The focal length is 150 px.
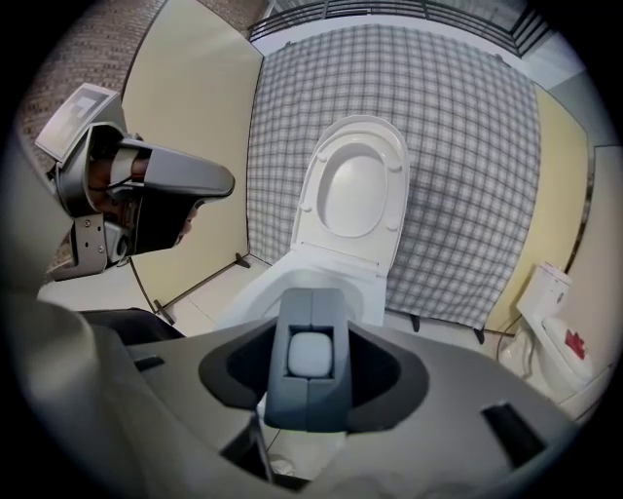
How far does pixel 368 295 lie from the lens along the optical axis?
393 mm

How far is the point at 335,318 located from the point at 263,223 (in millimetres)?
1076

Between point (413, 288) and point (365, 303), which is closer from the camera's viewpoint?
point (365, 303)

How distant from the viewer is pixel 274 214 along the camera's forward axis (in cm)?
98.0

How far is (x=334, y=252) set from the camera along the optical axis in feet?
1.730

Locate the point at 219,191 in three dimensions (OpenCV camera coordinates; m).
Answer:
(-0.082, -0.050, 0.112)

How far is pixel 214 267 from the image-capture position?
96.9 cm

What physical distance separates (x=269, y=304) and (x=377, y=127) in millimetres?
684

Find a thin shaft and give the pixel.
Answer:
(263, 451)

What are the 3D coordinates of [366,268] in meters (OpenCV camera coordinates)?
(0.181, 0.069, 0.478)

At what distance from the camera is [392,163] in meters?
0.385

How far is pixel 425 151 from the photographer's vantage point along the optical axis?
49.2 centimetres

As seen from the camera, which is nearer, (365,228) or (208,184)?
(208,184)

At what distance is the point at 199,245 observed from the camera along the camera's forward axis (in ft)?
2.696

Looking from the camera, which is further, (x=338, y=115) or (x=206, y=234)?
(x=206, y=234)

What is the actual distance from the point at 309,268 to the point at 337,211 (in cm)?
23.6

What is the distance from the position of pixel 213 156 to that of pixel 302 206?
0.760 meters

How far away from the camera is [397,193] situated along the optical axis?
0.407 metres
